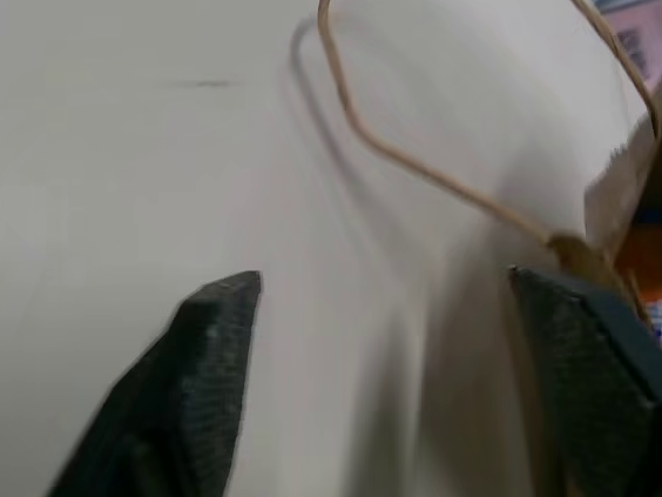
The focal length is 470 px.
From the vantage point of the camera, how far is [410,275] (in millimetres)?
157

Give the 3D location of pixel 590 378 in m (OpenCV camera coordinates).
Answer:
(0.040, 0.020, 0.070)

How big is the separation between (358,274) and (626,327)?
8.2 cm

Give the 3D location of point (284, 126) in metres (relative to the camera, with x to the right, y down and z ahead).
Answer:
(-0.015, -0.039, 0.148)

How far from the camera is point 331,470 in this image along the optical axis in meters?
0.11

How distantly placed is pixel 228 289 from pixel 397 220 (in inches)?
3.60

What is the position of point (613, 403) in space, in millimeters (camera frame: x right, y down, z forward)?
(41, 22, 66)

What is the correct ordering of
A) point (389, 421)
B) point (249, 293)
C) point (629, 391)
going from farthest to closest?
point (389, 421)
point (249, 293)
point (629, 391)

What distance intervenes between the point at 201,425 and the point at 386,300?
3.44 inches

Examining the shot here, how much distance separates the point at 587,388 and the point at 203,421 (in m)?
0.06

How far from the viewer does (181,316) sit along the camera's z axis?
7.5 cm

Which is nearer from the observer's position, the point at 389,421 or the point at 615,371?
the point at 615,371

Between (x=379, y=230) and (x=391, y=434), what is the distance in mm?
64

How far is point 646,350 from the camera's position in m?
0.07

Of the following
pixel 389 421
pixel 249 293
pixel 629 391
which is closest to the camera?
pixel 629 391

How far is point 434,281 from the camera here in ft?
0.53

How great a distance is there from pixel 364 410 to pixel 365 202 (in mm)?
68

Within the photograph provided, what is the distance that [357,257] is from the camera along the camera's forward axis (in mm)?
146

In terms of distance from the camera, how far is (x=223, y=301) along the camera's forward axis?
79 millimetres

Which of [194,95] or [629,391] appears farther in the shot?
[194,95]

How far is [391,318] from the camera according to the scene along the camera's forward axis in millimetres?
144

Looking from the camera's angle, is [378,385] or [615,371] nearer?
[615,371]

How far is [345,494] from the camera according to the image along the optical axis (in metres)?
0.11
